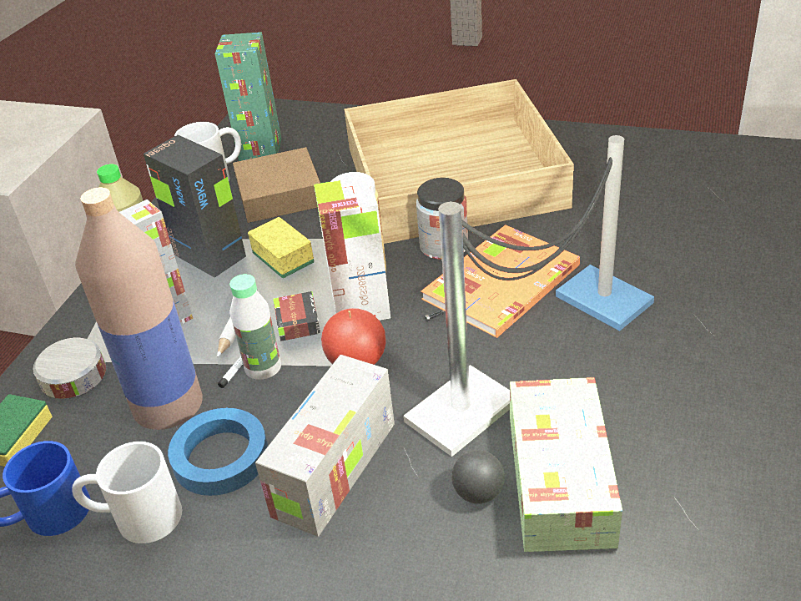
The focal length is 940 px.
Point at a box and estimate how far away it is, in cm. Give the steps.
Position in the image: (249, 93)
Endpoints: (236, 34), (259, 156)
Size in pixels = √((259 - 236)² + (156 - 34)²) = 124 px
Physical size ≈ 20.3 cm
Depth = focal length × physical size / size in pixels = 940 × 20.3 / 124 = 153.9 cm
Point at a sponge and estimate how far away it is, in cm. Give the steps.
Position in the image: (281, 247)
Endpoints: (266, 264), (295, 229)
Size in pixels = √((295 - 266)² + (264 - 229)²) = 45 px
Physical size ≈ 6.6 cm
Depth = focal length × physical size / size in pixels = 940 × 6.6 / 45 = 137.9 cm
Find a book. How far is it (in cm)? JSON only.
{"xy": [505, 297], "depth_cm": 125.1}
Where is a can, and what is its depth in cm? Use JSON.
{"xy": [69, 368], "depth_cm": 118.1}
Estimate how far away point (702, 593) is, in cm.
91.1
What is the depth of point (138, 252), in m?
0.997
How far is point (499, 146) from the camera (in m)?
1.567
